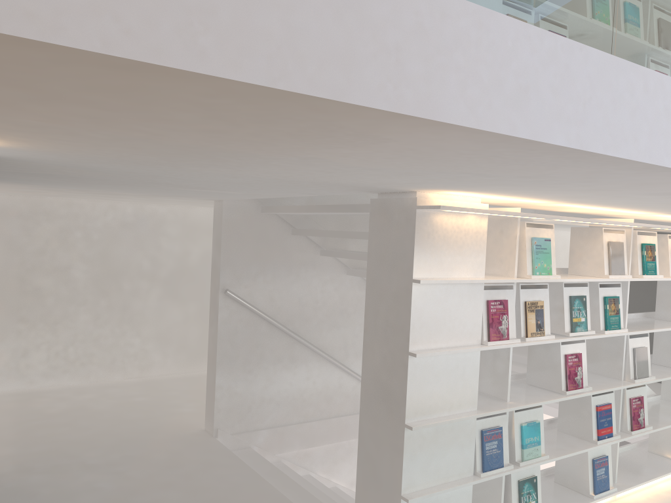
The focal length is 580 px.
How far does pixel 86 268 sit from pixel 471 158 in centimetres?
511

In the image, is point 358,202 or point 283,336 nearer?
point 283,336

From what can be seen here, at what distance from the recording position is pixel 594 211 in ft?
11.5

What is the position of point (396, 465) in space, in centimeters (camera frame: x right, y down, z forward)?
(28, 98, 267)

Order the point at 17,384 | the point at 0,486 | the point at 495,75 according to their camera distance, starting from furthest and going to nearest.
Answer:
the point at 17,384
the point at 0,486
the point at 495,75

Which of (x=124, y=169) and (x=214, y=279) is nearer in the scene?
(x=124, y=169)

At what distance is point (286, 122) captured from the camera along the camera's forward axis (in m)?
1.10

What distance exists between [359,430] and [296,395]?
204 cm

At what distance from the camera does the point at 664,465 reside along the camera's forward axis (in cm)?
404

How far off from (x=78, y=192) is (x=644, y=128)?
400cm

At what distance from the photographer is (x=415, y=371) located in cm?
265

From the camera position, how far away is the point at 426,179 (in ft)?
6.73

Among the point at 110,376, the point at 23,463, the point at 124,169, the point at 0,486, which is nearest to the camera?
the point at 124,169

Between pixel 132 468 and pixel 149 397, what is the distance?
162cm

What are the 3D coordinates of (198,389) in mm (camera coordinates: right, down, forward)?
(-1362, 1369, 5767)

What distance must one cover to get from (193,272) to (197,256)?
0.58ft

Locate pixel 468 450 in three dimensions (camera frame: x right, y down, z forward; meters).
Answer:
(0.66, 0.99, 2.87)

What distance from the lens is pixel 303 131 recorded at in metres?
1.20

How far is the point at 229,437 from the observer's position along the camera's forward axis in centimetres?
451

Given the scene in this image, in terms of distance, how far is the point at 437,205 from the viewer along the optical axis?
2.66m

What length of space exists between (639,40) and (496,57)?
0.72m

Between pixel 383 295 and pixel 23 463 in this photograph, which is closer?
pixel 383 295

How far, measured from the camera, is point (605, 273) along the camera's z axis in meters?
3.44
